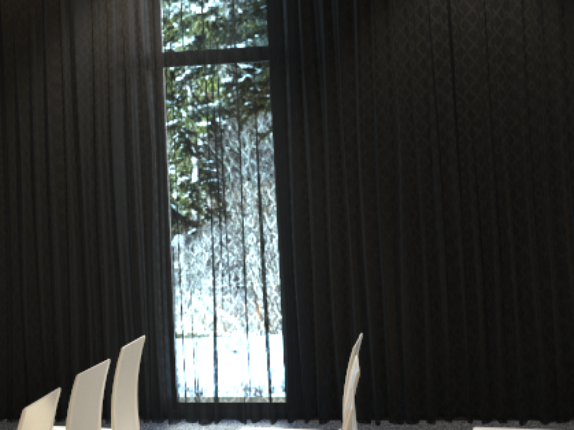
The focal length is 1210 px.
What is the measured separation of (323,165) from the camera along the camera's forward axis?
770 cm

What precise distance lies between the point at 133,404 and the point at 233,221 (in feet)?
7.96

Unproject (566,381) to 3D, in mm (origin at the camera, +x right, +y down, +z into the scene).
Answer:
(1641, 975, 7624)

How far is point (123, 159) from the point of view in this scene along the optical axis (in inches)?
307

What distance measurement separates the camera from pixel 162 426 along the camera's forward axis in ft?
25.4

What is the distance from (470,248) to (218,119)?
1.74 m

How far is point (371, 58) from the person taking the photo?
762 centimetres

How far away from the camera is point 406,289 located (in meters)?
7.52

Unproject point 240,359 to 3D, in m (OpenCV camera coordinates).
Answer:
(-0.29, 0.89, 7.62)

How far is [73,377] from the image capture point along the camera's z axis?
7.76 metres

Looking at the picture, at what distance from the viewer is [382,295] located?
7.54 m

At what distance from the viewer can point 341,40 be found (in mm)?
7521

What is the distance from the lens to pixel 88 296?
7.74 meters

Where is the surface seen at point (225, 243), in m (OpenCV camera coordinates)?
(-0.39, 0.18, 7.78)

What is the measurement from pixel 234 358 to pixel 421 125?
6.06 feet

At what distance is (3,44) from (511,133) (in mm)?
3247

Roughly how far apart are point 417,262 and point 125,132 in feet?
6.58

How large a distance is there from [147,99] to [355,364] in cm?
353
